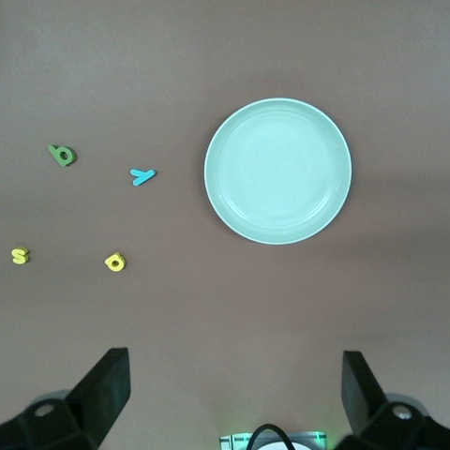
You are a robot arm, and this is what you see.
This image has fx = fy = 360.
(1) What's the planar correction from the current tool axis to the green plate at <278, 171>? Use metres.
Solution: Right: 0.036 meters and up: 0.096 meters.
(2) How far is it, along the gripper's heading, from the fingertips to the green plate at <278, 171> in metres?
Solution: 0.358 meters.
